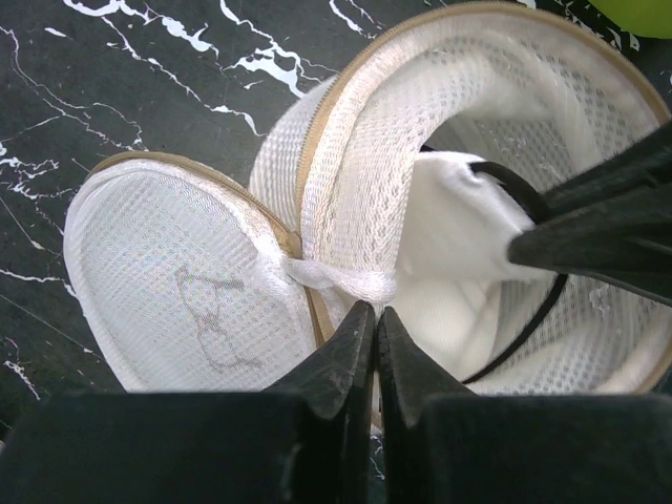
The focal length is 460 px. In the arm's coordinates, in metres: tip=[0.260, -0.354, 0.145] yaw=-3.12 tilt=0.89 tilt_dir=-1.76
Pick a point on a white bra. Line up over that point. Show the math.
White bra: pixel (448, 222)
Where the gripper would land: (327, 285)
Error right in the image ≈ 0.027 m
Error up in the image ≈ 0.030 m
Image right, in the arm's axes = (cos(yaw), sin(yaw)) = (cos(-3.12), sin(-3.12)) = (-1.000, -0.022)
Image up, in the arm's axes = (-sin(yaw), cos(yaw)) = (0.022, -1.000)
Move = error right * image right + error up * image up = 0.027 * (-1.000, -0.022) + 0.030 * (0.022, -1.000) = (-0.026, -0.031) m
New position = tip + move = (0.260, -0.354) + (-0.026, -0.031) = (0.234, -0.385) m
Distance to move = sqrt((-0.026)^2 + (-0.031)^2) = 0.040 m
Lined up to begin with (within 0.02 m)? 0.040 >= 0.02, so no
